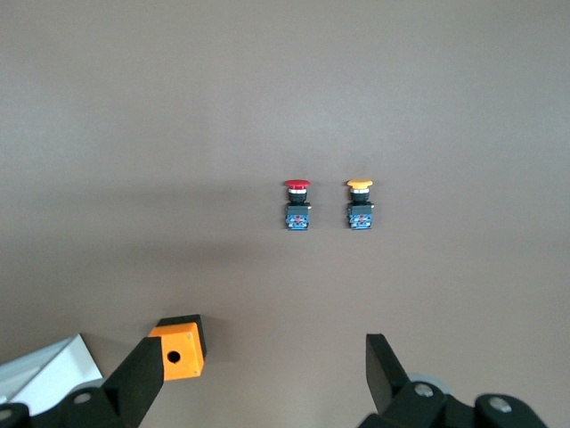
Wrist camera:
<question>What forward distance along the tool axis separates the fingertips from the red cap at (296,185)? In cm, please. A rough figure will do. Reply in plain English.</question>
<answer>Looking down the gripper's axis, the fingertips are behind the red cap at (296,185) by 38 cm.</answer>
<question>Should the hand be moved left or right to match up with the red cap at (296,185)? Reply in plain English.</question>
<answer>To line up with the red cap at (296,185), the gripper must shift right.</answer>
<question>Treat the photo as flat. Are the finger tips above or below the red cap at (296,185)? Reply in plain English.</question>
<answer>In the photo, the finger tips are below the red cap at (296,185).</answer>
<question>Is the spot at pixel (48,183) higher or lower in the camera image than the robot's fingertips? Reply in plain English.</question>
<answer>The spot at pixel (48,183) is higher in the camera image.</answer>
